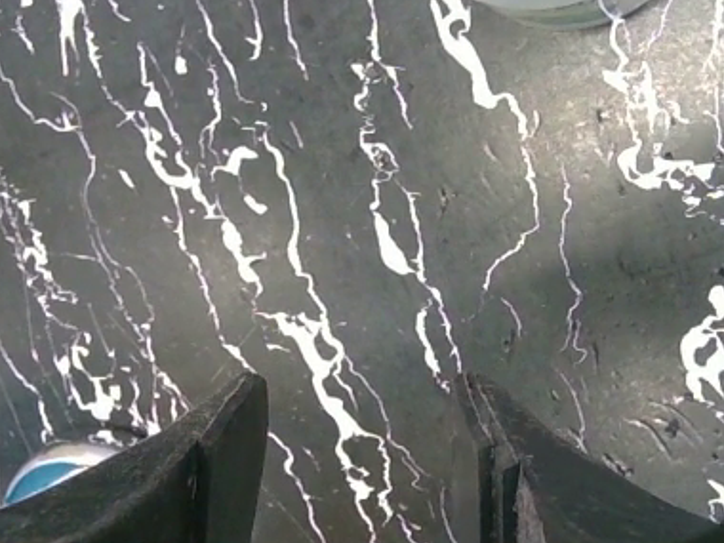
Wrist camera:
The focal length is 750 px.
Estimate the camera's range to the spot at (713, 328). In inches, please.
10.1
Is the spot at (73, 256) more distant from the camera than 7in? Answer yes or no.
yes
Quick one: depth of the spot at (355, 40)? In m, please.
0.293
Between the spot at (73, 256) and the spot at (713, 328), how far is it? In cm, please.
28.9
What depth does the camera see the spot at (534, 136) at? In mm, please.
271
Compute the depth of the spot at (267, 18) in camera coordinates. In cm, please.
30.7
